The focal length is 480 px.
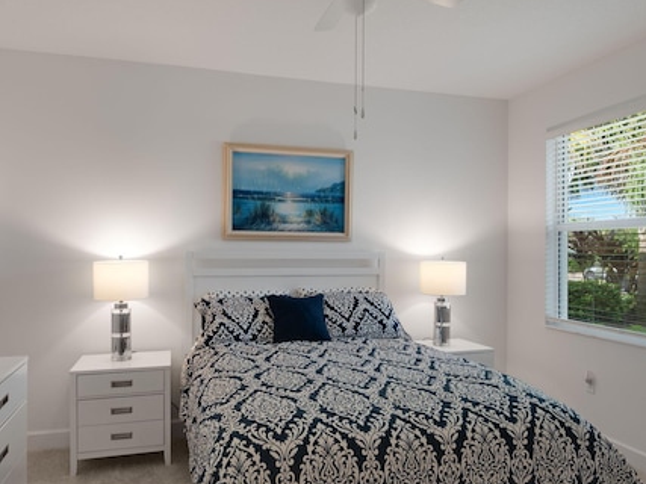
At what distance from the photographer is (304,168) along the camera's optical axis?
3.74 metres

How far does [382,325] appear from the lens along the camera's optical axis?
3356mm

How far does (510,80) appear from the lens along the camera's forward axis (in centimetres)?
385

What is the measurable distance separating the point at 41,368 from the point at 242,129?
218 cm

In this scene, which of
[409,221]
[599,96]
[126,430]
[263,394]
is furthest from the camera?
[409,221]

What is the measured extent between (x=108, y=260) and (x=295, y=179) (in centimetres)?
147

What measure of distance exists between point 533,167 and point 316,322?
89.4 inches

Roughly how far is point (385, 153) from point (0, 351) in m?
3.13

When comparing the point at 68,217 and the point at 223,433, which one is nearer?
the point at 223,433

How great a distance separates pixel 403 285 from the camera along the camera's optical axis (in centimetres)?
400

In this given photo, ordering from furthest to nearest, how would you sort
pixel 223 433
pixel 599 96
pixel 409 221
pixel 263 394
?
pixel 409 221
pixel 599 96
pixel 263 394
pixel 223 433

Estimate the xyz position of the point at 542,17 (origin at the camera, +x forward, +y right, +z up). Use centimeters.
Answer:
(280, 122, 126)

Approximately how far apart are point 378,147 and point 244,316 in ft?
5.89

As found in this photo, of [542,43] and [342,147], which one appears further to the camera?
[342,147]

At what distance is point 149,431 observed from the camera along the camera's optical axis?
291cm

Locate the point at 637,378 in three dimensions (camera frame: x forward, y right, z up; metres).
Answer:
(3.10, 1.95, -0.86)

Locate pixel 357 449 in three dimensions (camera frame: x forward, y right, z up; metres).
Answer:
(1.65, 0.12, -0.71)

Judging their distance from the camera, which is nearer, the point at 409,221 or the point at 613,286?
the point at 613,286

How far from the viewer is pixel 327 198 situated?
3804mm

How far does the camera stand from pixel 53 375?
3.19 meters

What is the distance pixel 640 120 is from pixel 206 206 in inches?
115

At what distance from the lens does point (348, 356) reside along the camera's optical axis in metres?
2.69

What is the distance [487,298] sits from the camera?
4.23 metres
